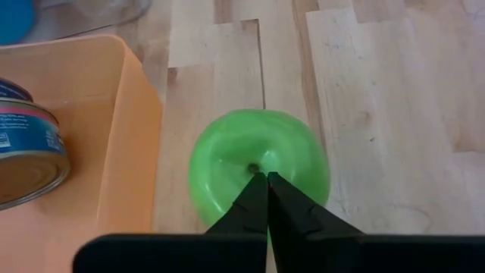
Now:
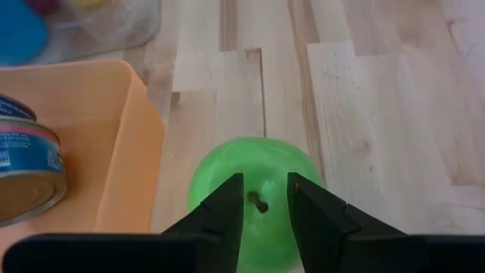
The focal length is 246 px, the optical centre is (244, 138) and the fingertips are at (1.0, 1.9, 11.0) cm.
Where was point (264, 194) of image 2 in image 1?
[264, 165]
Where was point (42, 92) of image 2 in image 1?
[35, 72]
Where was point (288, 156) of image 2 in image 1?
[288, 128]
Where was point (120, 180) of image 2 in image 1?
[120, 157]
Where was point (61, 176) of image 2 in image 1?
[63, 156]
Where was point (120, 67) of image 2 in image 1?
[113, 44]
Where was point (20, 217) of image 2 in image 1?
[26, 197]
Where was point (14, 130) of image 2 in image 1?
[10, 111]
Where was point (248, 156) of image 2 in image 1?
[249, 128]
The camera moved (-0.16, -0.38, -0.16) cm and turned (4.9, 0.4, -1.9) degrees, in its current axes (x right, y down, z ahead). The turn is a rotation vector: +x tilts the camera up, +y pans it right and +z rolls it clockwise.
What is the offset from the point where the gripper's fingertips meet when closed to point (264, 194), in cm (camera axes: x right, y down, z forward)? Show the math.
Match in image 1: (264, 165)
Lens distortion: small
Without the rotation = (264, 165) rotated by (-4.9, -0.4, 1.9) degrees = (261, 187)
Disparity in y = 187 - 194 = -7 px, too small to triangulate
Depth ~ 11.6 cm
Right of the camera = (x - centre x) * depth / focal length = (264 - 244) * 11.6 / 246 = 0.9 cm
Down from the camera = (y - centre y) * depth / focal length = (194 - 138) * 11.6 / 246 = 2.6 cm
Offset = (right, down, depth) - fingertips = (0.9, 2.6, 11.6) - (1.0, 1.9, 11.0) = (-0.1, 0.7, 0.6) cm
Between the fingers? yes
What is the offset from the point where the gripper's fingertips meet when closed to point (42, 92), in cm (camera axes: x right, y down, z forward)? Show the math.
Match in image 1: (35, 72)
Lens distortion: small
Without the rotation = (35, 72) rotated by (-4.9, -0.4, 1.9) degrees = (38, 87)
Disparity in y = 87 - 92 = -5 px, too small to triangulate
Depth ~ 19.4 cm
Right of the camera ~ -16.2 cm
Down from the camera ~ -3.7 cm
Offset = (right, down, depth) - fingertips = (-16.2, -3.7, 19.4) - (1.0, 1.9, 11.0) = (-17.2, -5.6, 8.4) cm
Between the fingers? no
